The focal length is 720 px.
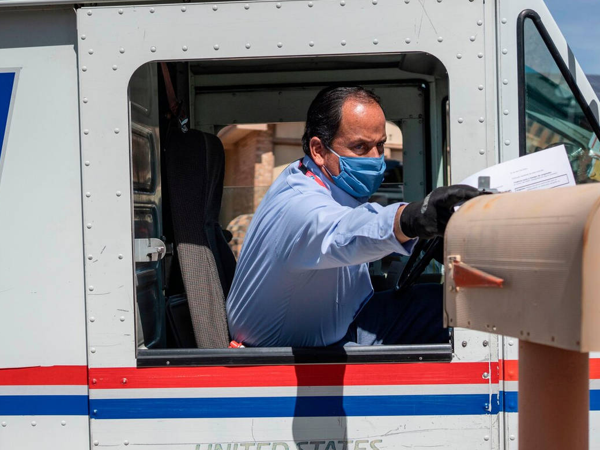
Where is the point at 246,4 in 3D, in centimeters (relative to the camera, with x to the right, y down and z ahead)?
(-16, -64, 213)

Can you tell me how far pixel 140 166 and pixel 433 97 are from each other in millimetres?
1548

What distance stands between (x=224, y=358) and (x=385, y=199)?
5.12 m

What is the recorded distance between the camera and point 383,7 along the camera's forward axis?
214 centimetres

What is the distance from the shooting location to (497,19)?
2.15m

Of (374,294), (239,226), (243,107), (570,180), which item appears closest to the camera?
(570,180)

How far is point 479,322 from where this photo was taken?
4.85 ft

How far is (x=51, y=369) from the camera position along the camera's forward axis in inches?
81.9

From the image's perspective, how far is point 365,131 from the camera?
235cm

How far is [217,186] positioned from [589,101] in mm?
1360

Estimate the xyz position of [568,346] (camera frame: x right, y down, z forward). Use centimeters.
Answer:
(44, 20, 122)

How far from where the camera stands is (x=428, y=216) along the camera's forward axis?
66.9 inches

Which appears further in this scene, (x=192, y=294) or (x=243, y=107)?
(x=243, y=107)

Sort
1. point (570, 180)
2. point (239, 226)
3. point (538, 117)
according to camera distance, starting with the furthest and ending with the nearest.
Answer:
point (239, 226) → point (538, 117) → point (570, 180)

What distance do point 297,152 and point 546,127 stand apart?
8833 millimetres

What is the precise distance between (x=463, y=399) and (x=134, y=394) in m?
0.96

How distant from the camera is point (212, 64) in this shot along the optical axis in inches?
125

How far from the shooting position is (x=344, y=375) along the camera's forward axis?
2.09m

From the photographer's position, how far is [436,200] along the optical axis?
169 cm

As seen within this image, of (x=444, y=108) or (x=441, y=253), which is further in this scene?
(x=444, y=108)

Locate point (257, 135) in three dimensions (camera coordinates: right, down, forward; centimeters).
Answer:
(-61, -128, 1048)

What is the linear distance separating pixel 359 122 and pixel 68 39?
0.92 m
